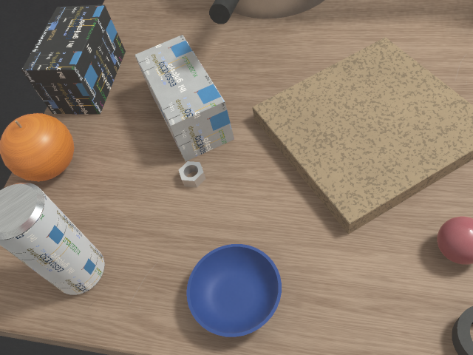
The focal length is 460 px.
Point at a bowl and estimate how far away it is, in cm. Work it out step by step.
Position in the image: (233, 290)
Edge pixels: (187, 290), (281, 290)
Span in the image = 281 − 187 = 94 px
Actual span ≈ 8.6 cm
Depth = focal length × actual span / span in the image = 460 × 8.6 / 94 = 42.1 cm
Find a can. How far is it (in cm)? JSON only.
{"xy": [47, 239], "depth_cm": 37.7}
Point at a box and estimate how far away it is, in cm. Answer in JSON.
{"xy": [75, 60], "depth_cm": 54.3}
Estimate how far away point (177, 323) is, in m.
0.429
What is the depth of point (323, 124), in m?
0.505
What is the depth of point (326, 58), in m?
0.594
